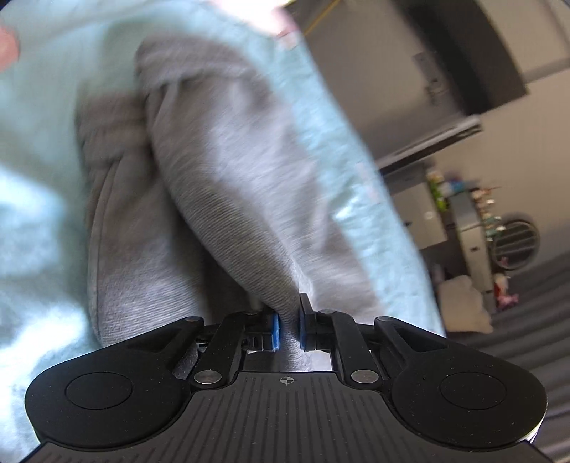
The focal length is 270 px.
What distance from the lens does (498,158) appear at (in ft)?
4.186

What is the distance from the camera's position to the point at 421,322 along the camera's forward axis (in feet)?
1.655

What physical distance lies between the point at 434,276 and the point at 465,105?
1.094 m

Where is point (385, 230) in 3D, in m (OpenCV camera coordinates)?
(0.176, -0.008, 0.458)

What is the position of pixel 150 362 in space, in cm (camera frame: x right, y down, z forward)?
(-3.8, 3.5, 6.1)

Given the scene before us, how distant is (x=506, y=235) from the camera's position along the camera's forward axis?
4.768ft

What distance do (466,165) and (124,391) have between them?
1.870 meters

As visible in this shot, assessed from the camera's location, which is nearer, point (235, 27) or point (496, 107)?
point (235, 27)

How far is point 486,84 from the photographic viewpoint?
1087 mm

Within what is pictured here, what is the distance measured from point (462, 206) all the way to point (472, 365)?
1672 millimetres

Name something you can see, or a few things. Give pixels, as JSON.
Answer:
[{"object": "light blue bed sheet", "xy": [32, 142]}]

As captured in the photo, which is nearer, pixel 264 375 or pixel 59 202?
pixel 264 375

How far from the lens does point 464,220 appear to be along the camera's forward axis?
4.287ft

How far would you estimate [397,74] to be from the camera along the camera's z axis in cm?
137.8

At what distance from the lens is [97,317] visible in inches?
3.79

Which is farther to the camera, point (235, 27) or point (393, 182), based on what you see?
point (393, 182)

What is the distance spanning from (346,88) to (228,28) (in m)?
1.495

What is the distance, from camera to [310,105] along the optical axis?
1.304 feet
